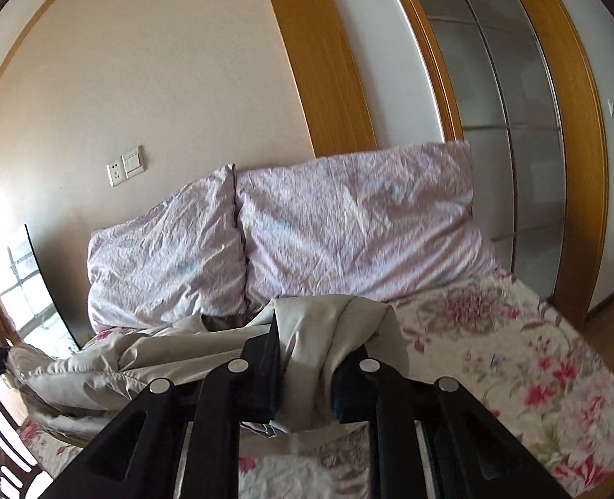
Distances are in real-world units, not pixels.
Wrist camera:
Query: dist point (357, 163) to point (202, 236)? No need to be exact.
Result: 39 centimetres
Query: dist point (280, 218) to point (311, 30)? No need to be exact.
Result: 51 centimetres
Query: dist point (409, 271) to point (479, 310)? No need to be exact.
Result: 16 centimetres
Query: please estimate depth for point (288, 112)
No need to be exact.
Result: 60 centimetres
